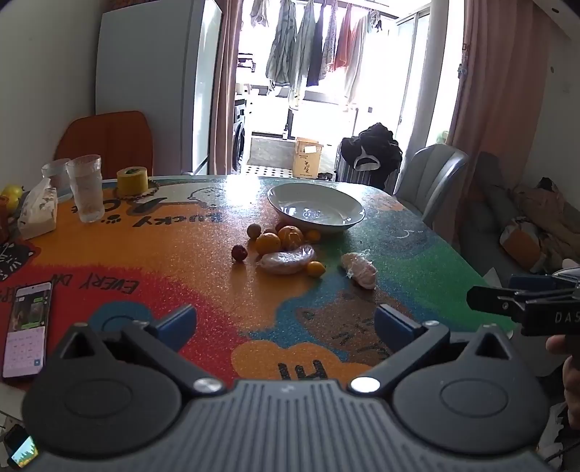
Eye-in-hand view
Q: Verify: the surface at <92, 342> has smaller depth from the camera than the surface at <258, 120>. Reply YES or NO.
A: YES
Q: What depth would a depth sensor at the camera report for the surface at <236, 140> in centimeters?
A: 199.9
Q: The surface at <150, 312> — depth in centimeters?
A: 29.5
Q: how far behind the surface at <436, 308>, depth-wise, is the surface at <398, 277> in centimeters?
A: 6.0
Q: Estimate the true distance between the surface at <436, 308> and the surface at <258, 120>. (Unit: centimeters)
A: 309.7
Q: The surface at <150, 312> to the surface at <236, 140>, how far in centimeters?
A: 193.3
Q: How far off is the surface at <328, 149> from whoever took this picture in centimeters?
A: 304.4
